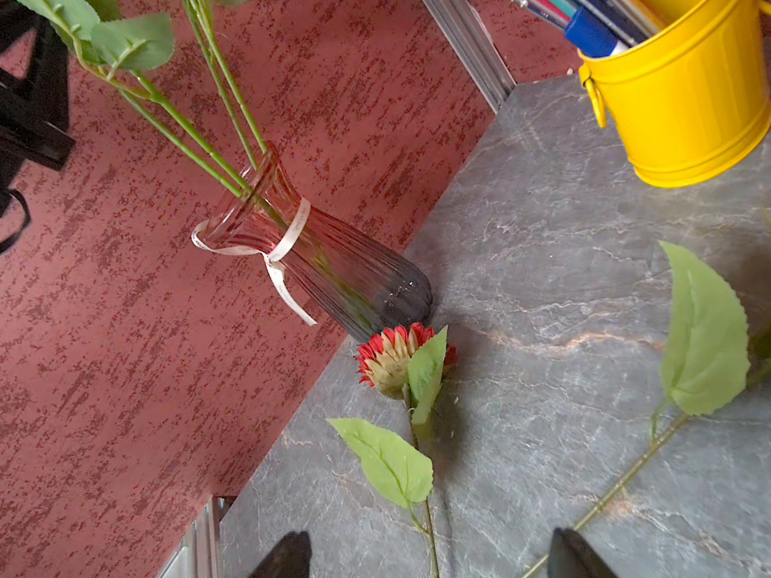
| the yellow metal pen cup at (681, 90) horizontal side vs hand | right |
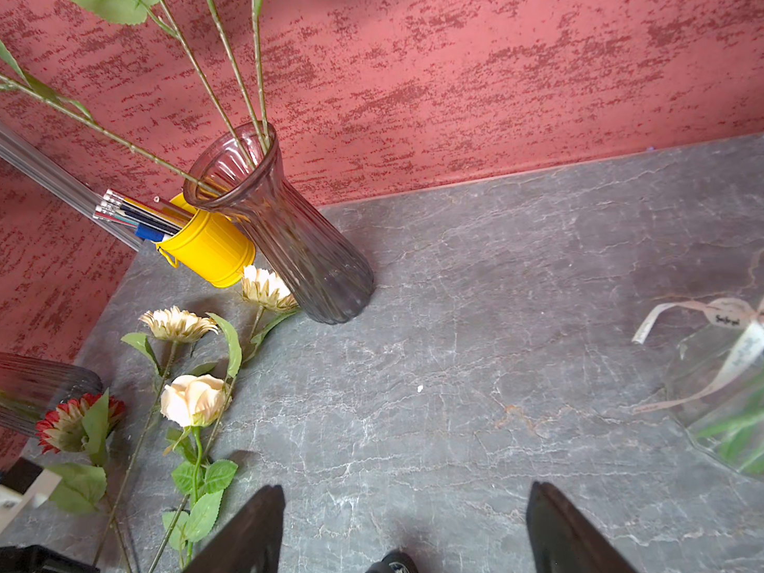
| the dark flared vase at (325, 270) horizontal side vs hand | left |
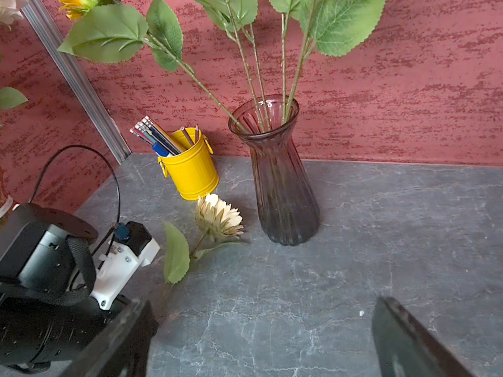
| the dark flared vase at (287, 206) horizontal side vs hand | right |
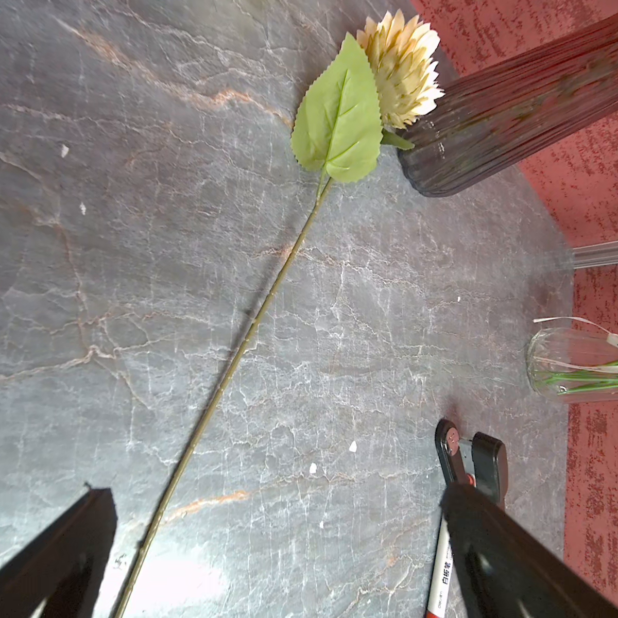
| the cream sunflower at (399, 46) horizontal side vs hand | right |
